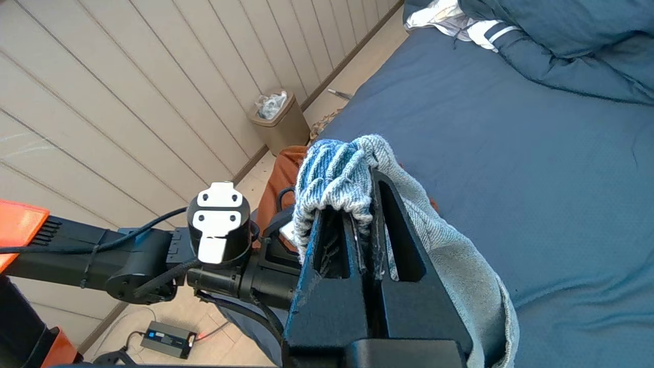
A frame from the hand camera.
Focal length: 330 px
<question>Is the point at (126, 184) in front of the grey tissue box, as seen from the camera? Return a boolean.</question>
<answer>This photo doesn't show any grey tissue box.</answer>
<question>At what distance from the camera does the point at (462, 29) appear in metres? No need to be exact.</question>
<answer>1.1m</answer>
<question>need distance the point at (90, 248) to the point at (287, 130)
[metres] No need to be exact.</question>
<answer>1.4m</answer>
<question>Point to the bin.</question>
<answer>(278, 120)</answer>
